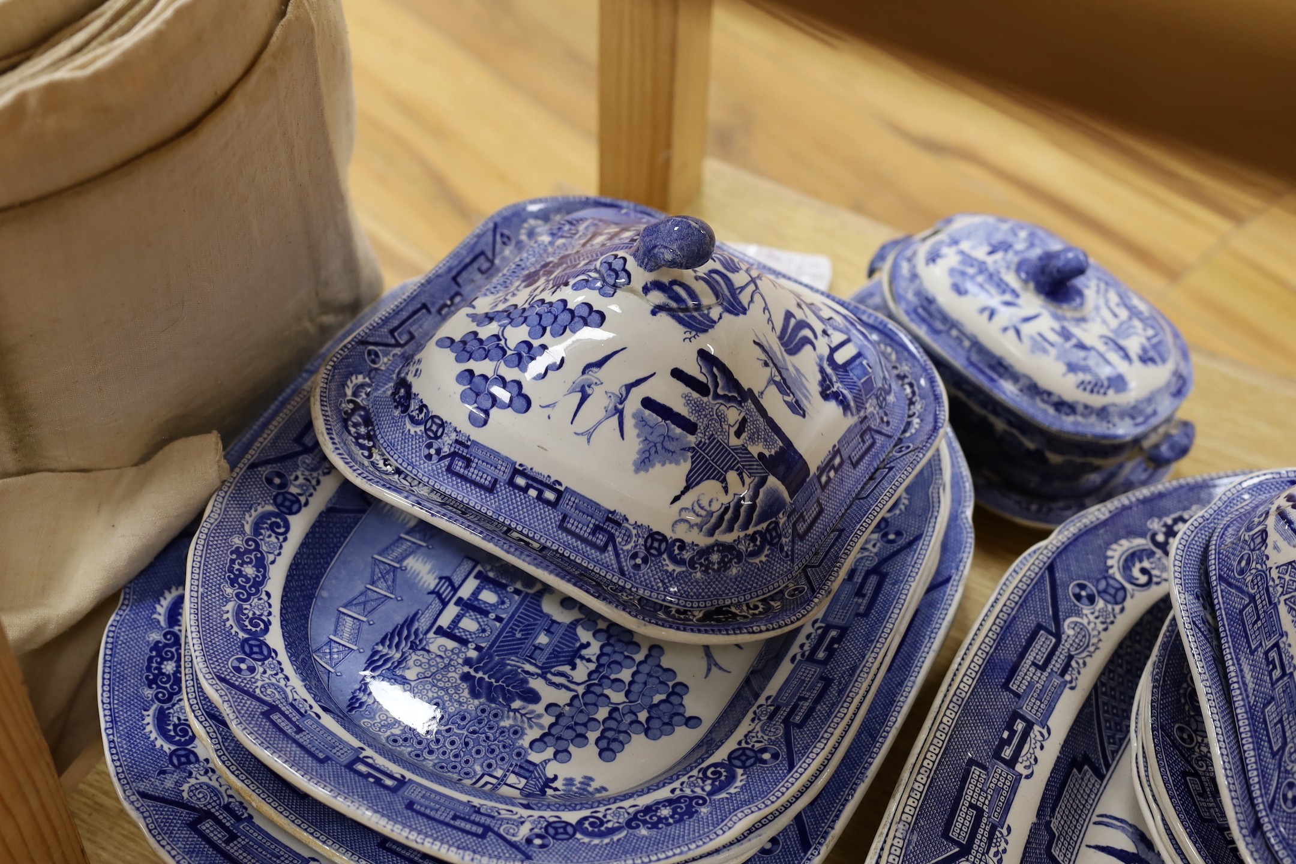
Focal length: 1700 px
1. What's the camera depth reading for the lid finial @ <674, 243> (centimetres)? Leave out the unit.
63.9
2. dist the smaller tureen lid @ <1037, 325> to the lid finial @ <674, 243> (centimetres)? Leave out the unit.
22.7
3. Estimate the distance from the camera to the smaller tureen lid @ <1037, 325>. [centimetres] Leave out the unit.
78.8
